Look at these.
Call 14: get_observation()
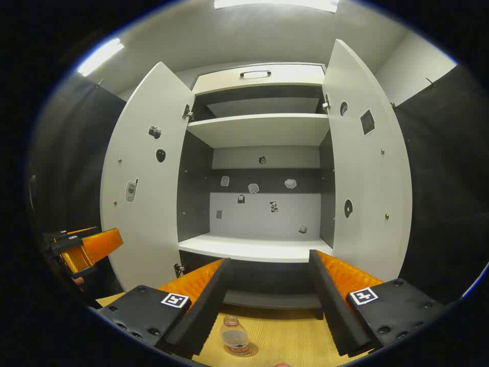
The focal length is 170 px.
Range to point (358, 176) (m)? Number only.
0.269
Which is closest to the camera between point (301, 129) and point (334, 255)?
point (334, 255)
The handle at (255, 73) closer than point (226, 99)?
Yep.
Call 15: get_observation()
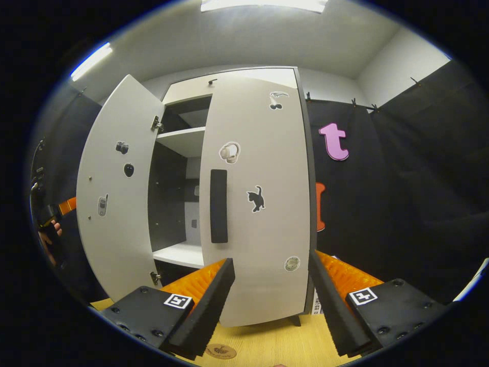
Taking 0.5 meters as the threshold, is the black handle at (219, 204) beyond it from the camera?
Nope.
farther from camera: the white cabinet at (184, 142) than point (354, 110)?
Nope.
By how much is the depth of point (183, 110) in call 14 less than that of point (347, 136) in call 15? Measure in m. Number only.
0.455
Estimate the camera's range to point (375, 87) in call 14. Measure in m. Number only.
0.151
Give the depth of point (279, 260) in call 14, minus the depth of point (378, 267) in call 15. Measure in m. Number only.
-0.312
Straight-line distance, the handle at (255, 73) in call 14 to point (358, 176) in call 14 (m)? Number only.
0.586
